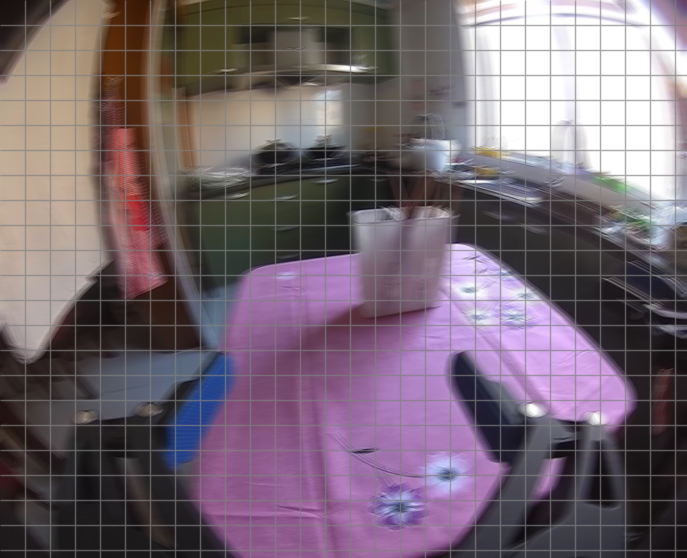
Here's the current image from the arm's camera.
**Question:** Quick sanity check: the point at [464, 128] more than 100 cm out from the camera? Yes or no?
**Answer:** yes

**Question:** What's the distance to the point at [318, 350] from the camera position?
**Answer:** 36.0 cm

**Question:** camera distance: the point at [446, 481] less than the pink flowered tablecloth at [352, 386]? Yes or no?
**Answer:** yes

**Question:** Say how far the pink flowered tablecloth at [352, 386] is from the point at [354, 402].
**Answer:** 2.4 cm

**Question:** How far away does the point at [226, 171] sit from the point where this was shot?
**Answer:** 160.9 cm

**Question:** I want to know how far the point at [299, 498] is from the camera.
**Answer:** 17.9 cm

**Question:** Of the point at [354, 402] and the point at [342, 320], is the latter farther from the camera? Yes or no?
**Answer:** yes

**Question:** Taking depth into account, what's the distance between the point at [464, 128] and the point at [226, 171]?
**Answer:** 170.1 cm

